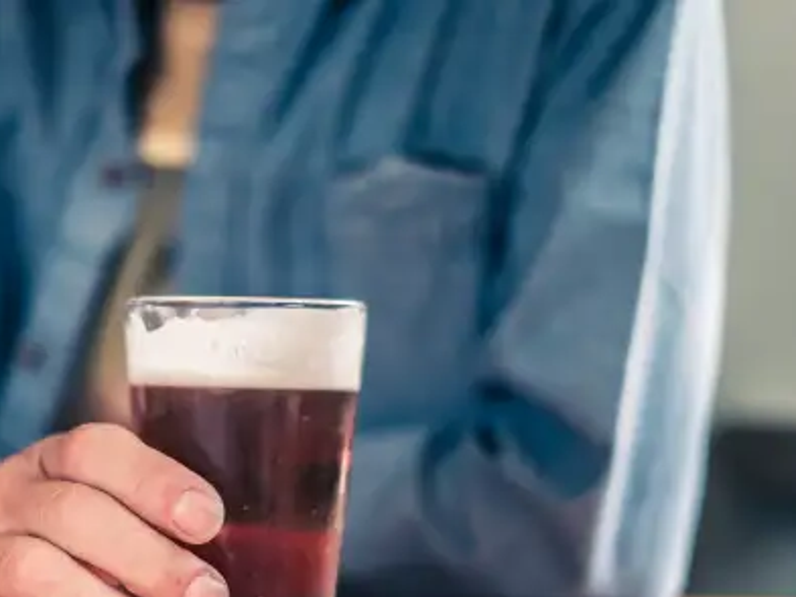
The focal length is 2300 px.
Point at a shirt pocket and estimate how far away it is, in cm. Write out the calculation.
Pixel: (411, 281)
Endpoints: (403, 159), (421, 419)
Size in the image = sqrt((421 - 403)^2 + (419 - 159)^2) = 261 px
True size ≈ 13.0 cm
Depth = focal length * true size / size in the image = 2300 * 13.0 / 261 = 114.6 cm
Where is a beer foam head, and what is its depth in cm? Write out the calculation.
Pixel: (246, 344)
Endpoints: (128, 342), (362, 346)
Size in the image = sqrt((362 - 128)^2 + (346 - 342)^2) = 234 px
True size ≈ 7.8 cm
Depth = focal length * true size / size in the image = 2300 * 7.8 / 234 = 76.7 cm
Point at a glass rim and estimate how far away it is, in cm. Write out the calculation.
Pixel: (248, 303)
Endpoints: (128, 301), (366, 305)
Size in the image = sqrt((366 - 128)^2 + (305 - 301)^2) = 238 px
True size ≈ 8.0 cm
Depth = focal length * true size / size in the image = 2300 * 8.0 / 238 = 77.3 cm
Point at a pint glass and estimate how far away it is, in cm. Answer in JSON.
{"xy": [264, 484], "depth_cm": 77.1}
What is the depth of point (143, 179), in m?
1.248
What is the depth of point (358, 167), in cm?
115.4
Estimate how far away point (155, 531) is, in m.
0.771
